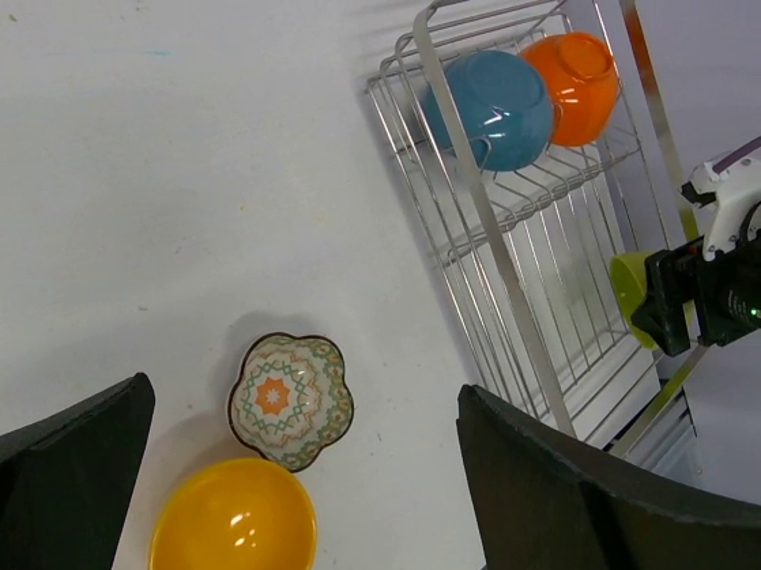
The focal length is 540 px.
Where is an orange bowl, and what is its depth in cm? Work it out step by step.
Location: (573, 61)
Edge pixels: (558, 35), (595, 136)
Apparent span = √((595 - 558)² + (136 - 35)²) = 108 px
Real span ≈ 10.0 cm
Distance = focal length · real span / apparent span = 540 · 10.0 / 108 = 50.0 cm
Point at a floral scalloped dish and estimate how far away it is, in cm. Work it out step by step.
Location: (292, 404)
Edge pixels: (241, 371), (349, 425)
Apparent span = √((349 - 241)² + (425 - 371)²) = 121 px
Real span ≈ 9.0 cm
Distance = focal length · real span / apparent span = 540 · 9.0 / 121 = 40.2 cm
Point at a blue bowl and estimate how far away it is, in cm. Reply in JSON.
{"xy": [500, 94], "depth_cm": 42.2}
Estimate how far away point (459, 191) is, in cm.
52.5
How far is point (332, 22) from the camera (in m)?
0.45
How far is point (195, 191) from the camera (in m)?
0.38
